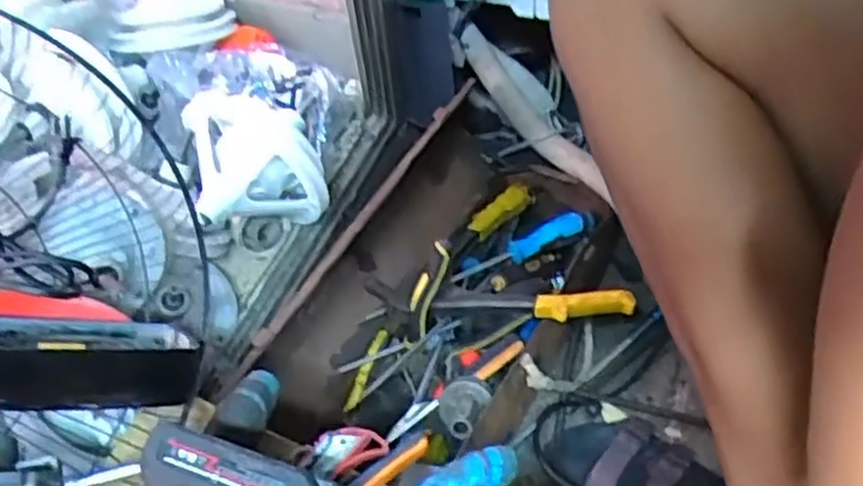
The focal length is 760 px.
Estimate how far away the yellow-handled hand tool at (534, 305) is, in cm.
81.0
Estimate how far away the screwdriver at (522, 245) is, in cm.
90.0
